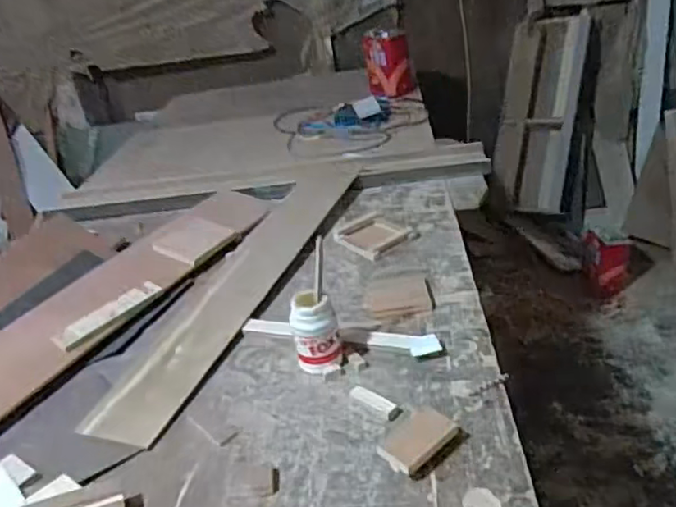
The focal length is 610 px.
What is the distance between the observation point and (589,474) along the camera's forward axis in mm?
1756

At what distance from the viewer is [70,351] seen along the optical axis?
1115 millimetres

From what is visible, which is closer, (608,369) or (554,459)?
(554,459)

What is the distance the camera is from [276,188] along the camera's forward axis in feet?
5.68

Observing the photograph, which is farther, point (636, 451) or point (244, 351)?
point (636, 451)

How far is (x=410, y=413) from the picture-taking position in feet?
3.02

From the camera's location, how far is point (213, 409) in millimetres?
986

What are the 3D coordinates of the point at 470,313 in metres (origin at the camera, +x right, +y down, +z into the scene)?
(0.247, 0.112, 1.126)

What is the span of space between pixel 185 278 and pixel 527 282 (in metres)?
1.63

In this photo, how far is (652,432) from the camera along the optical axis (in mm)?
1831

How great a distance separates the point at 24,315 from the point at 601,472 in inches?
62.34

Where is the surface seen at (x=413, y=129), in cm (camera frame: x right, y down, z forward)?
(25.2, -41.2, 200.7)

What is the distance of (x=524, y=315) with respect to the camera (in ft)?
7.66

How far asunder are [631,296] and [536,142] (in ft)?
2.76

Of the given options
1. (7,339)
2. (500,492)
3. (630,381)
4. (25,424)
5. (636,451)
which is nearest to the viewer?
(500,492)

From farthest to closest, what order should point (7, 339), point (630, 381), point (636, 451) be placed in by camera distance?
point (630, 381)
point (636, 451)
point (7, 339)

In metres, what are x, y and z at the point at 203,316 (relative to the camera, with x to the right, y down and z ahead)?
(-0.266, 0.125, 1.202)

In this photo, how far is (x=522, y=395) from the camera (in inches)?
79.49

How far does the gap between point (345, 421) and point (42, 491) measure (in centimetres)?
44.8

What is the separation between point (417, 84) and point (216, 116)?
0.82 metres

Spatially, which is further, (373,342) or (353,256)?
(353,256)

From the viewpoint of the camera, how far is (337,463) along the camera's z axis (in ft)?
2.85

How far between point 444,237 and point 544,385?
93.8cm
